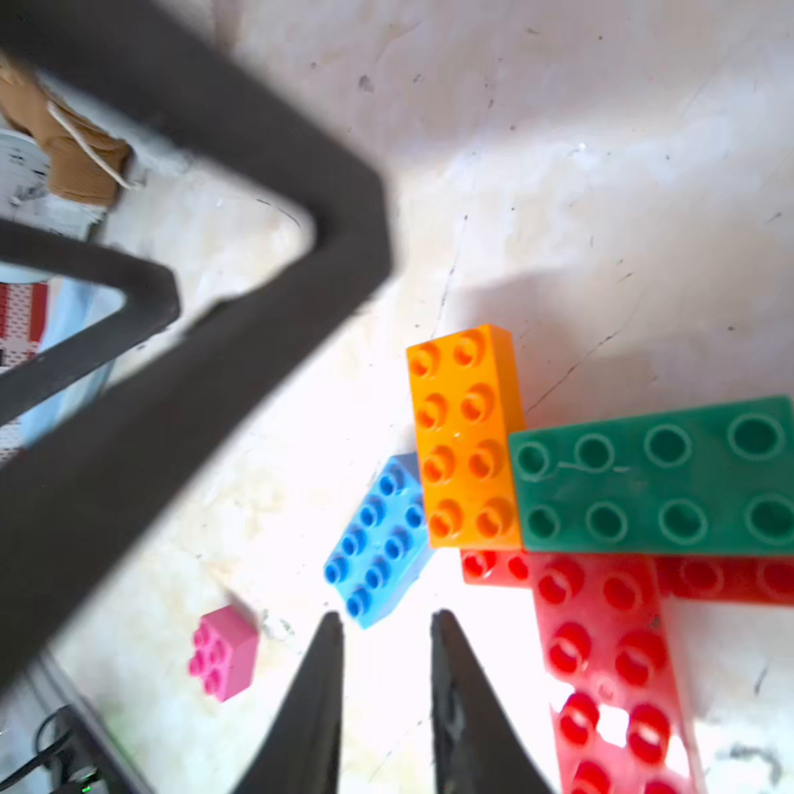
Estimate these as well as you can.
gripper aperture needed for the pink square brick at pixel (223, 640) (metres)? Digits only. 0.035
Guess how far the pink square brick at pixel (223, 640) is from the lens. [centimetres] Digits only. 24.2
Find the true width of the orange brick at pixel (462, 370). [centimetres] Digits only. 2.9
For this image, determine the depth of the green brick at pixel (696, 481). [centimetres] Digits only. 10.1
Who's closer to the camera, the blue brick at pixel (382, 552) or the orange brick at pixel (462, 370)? orange brick
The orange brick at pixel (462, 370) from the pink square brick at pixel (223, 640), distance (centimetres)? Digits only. 20.0
